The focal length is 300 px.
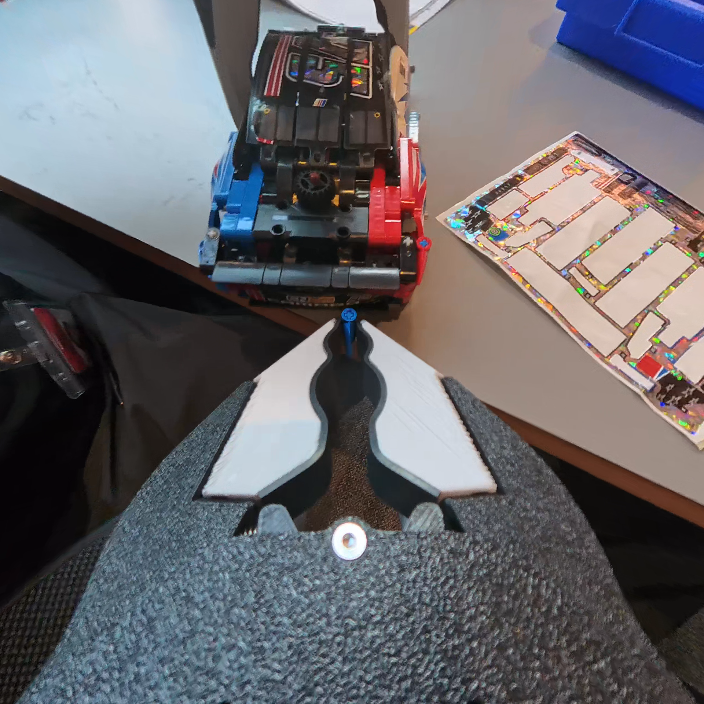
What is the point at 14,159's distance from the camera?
234 mm

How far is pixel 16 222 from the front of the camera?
29.3 cm

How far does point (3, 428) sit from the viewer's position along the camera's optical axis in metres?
0.193

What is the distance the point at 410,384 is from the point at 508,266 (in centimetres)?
14.8

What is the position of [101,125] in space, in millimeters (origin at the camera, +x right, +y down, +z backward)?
(-211, -190, -248)

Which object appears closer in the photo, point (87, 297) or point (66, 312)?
point (66, 312)

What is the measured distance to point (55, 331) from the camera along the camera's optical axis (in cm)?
22.8

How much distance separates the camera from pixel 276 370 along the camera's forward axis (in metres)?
0.099

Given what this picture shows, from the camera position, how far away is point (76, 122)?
9.84 inches

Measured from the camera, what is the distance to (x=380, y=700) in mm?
36

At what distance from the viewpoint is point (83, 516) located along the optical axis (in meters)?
0.223

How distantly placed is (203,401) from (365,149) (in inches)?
9.03

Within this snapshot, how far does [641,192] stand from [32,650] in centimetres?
45.2

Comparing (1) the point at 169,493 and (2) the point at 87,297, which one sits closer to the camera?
(1) the point at 169,493

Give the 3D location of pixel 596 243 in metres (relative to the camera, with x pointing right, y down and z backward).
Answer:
(0.168, -0.075, -0.204)

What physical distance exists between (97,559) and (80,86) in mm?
383

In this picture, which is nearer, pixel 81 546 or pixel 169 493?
pixel 169 493

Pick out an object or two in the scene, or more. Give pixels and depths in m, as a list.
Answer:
- single thin blue lego pin (348, 327): 0.137 m
- grey table (476, 152): 0.239 m
